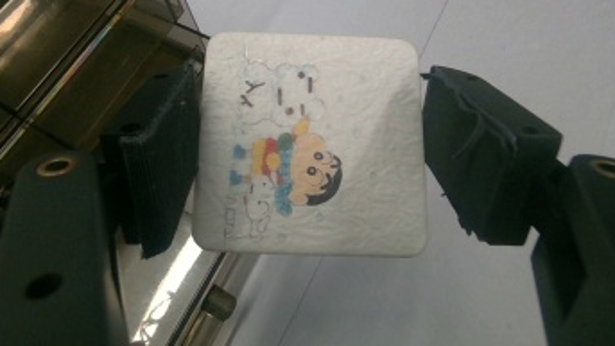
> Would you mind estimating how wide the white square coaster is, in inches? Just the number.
2.2
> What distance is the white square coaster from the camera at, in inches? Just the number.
3.7
